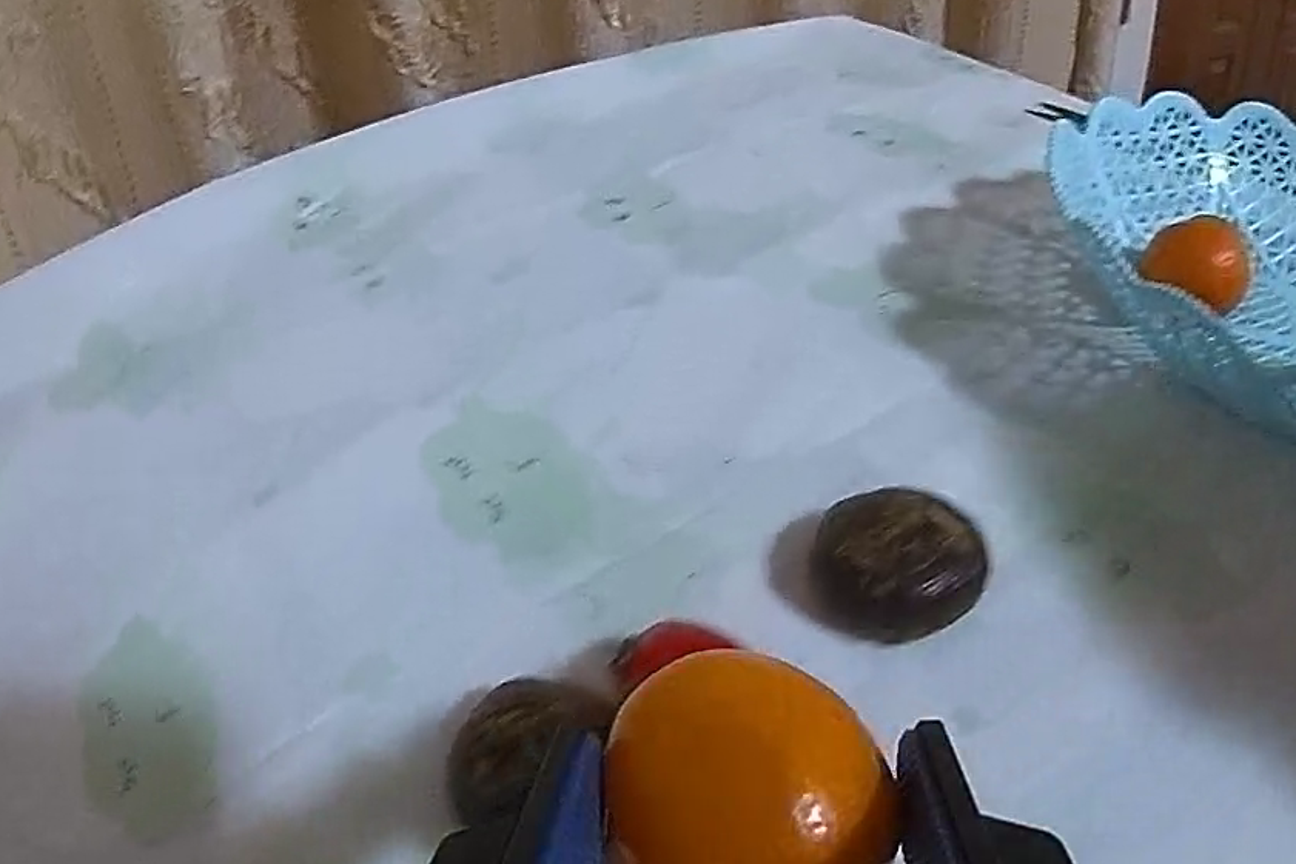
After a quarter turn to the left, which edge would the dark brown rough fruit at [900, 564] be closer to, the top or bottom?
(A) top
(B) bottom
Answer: (A)
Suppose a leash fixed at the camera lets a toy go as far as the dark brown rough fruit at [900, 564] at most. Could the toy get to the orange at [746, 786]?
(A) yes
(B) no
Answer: (A)
